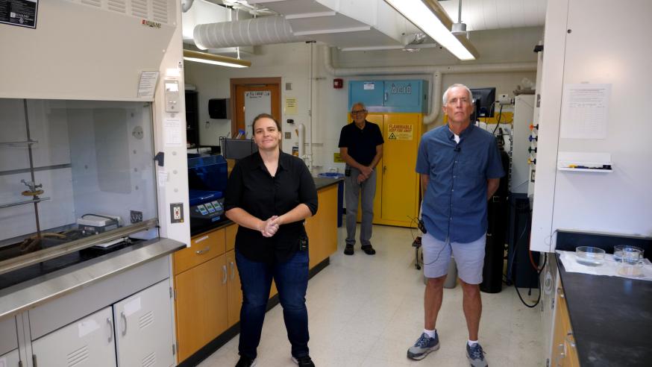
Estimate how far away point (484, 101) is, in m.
4.160
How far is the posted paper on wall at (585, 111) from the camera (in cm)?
218.2
